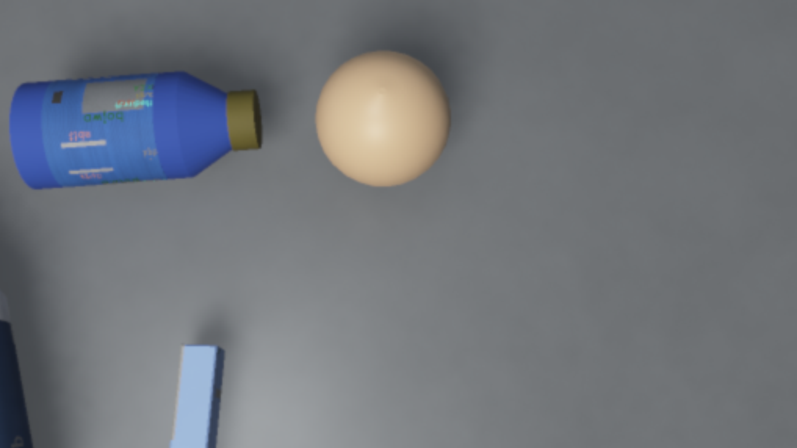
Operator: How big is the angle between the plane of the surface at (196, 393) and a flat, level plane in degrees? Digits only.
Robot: 0
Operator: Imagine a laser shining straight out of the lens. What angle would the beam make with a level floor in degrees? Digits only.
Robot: 75
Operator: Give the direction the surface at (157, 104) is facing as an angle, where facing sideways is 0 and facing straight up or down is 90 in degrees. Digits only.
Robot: 89
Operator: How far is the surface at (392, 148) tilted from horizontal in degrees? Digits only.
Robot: 48
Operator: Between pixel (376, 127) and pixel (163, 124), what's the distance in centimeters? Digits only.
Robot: 10.1
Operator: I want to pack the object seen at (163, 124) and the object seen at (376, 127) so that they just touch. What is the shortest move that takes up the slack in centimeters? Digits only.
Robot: 2.9
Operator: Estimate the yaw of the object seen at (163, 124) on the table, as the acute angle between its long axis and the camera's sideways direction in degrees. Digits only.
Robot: 5
